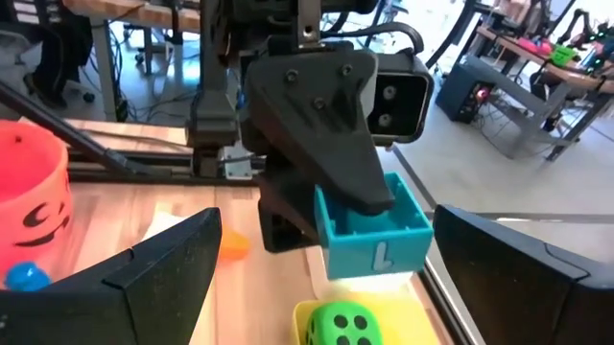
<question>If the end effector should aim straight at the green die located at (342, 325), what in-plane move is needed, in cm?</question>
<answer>3.3 to the right, then 24.4 down</answer>
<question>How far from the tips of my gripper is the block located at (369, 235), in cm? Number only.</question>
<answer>1.8</answer>
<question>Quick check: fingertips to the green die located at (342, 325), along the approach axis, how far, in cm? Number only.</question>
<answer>18.3</answer>
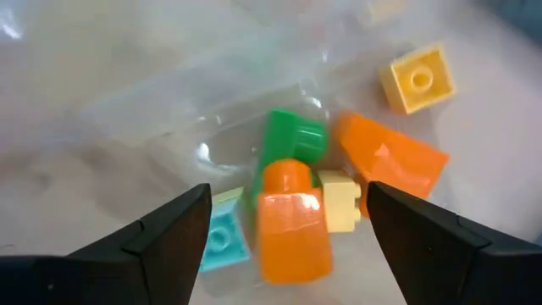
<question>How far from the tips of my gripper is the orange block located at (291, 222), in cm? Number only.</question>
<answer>3.9</answer>
